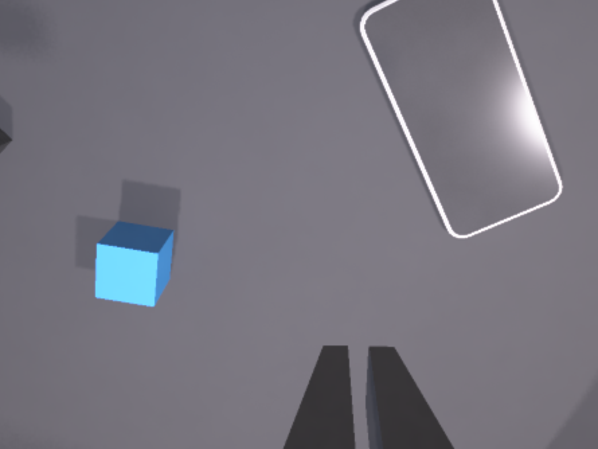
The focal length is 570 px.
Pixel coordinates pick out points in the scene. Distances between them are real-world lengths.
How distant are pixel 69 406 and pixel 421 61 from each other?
333 mm

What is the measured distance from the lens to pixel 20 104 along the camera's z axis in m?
0.331

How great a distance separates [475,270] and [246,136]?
0.534ft

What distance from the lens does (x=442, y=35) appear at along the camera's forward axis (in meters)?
0.297

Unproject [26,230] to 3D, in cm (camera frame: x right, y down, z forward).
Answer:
(-17.1, 0.4, 36.2)

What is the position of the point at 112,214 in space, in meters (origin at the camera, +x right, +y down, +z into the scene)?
(-0.115, -0.006, 0.354)

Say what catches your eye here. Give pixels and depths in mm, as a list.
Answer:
- block (133, 264): 327 mm
- phone (462, 100): 309 mm

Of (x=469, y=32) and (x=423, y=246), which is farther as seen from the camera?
(x=423, y=246)

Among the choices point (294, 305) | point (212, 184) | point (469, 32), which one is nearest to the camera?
point (469, 32)

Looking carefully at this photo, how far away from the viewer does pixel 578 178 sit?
0.330 m

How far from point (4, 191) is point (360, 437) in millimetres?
288

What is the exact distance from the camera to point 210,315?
37.8 centimetres

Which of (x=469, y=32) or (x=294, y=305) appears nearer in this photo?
(x=469, y=32)

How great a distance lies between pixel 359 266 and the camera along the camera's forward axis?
359 mm

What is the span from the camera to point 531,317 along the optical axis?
0.366 meters

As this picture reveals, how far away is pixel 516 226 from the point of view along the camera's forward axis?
343mm

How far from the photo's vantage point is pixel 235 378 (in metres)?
0.396

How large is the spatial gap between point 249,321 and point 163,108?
0.147 meters
